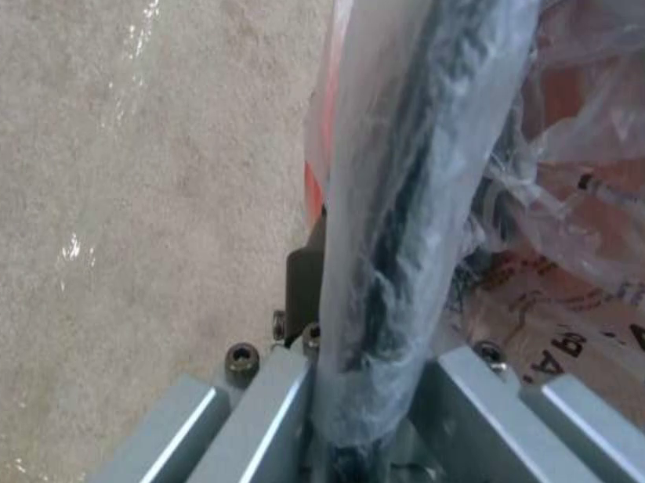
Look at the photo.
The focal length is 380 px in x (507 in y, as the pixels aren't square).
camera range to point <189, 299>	479 millimeters
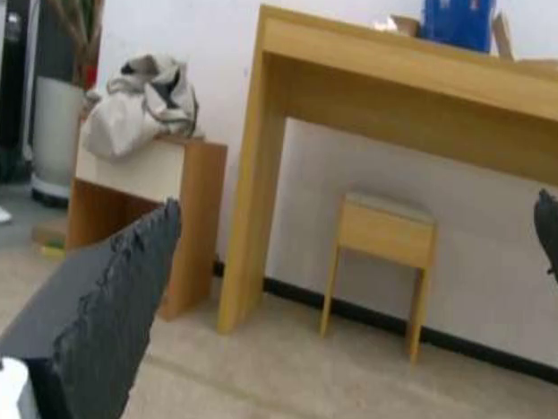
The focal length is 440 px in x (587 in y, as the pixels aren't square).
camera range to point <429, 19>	1299 millimeters
